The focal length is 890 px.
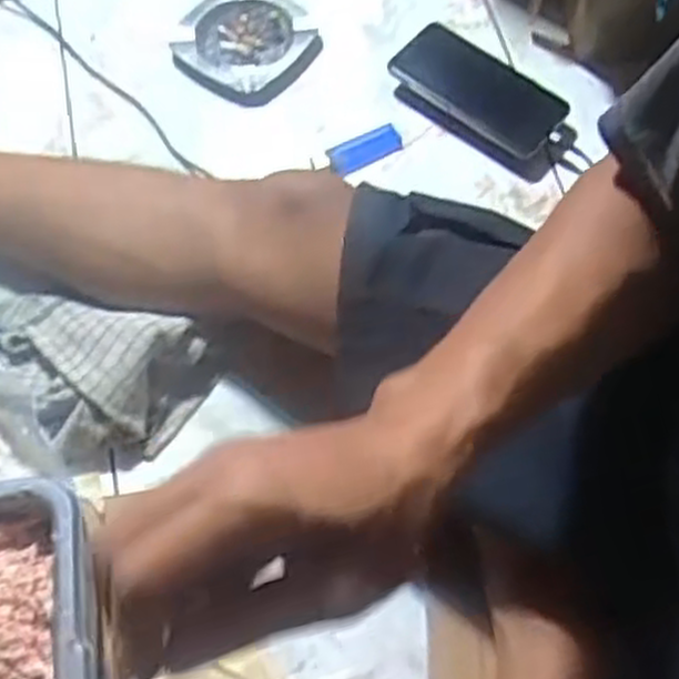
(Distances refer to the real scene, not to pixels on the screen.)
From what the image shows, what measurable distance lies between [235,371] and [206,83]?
0.978ft

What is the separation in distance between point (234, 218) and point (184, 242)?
45 mm

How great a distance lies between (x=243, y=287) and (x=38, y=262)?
17.2 centimetres

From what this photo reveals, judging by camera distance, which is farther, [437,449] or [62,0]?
[62,0]

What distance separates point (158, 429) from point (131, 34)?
15.48 inches

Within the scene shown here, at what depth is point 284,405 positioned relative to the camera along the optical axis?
69.8 centimetres

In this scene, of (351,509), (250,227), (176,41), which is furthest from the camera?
(176,41)

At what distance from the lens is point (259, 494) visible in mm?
307

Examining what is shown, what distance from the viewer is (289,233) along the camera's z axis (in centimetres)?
62.7

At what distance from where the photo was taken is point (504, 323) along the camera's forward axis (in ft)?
1.302

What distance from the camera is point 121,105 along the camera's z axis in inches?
32.45

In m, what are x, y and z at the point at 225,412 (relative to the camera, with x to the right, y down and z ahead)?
(-0.084, 0.054, 0.683)

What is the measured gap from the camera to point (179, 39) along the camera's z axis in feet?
2.789

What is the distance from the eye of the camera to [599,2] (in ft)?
2.411

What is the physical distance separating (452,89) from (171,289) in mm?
304

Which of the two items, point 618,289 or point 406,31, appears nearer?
point 618,289

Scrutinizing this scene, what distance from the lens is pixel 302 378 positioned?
696 mm

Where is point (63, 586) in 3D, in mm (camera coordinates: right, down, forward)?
(-150, 135, 509)

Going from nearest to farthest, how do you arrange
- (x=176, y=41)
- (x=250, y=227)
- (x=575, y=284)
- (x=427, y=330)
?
(x=575, y=284)
(x=427, y=330)
(x=250, y=227)
(x=176, y=41)

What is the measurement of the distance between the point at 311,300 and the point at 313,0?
37.3cm

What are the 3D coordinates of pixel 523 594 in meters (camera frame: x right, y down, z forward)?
(0.113, 0.156, 0.537)

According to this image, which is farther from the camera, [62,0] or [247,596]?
[62,0]

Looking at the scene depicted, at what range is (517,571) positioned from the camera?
1.748 feet
